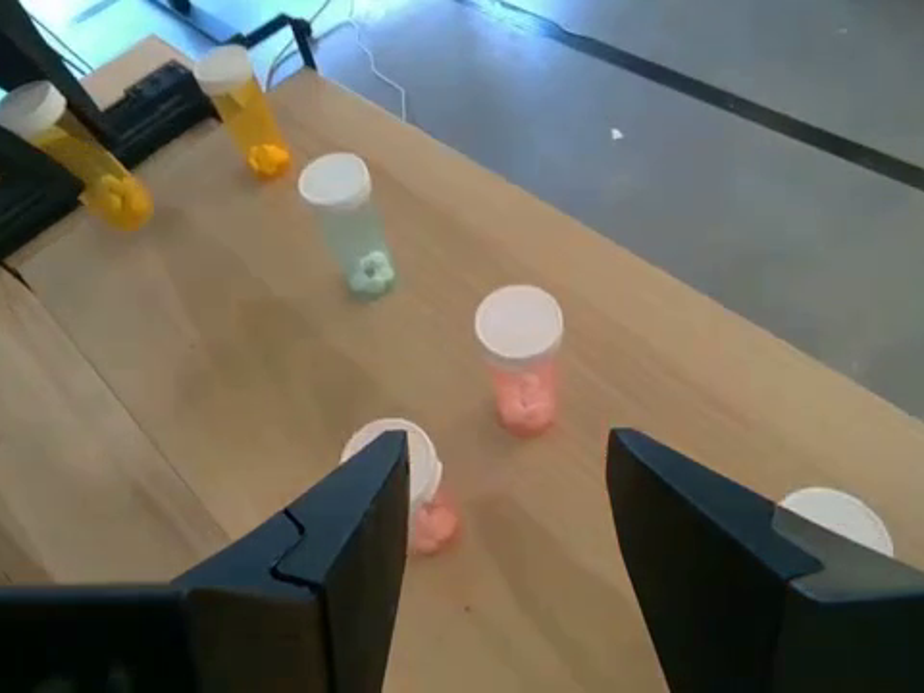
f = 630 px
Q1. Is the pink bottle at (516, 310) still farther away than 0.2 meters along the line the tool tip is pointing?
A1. No

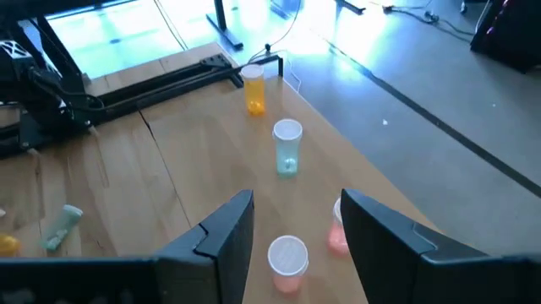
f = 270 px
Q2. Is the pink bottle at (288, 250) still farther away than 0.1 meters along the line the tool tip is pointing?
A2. No

